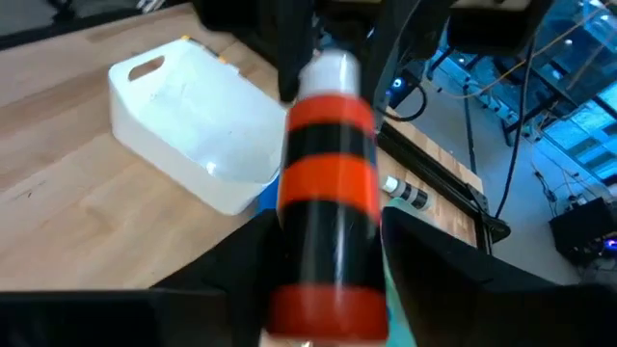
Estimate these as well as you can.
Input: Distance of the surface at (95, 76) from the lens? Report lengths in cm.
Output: 38.7 cm
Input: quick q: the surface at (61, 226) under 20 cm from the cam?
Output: No
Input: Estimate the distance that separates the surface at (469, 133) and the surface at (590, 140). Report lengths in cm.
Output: 168.7 cm
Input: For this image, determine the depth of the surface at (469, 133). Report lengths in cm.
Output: 343.7 cm
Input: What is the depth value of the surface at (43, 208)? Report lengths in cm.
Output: 27.6 cm
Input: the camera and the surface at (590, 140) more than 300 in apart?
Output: No
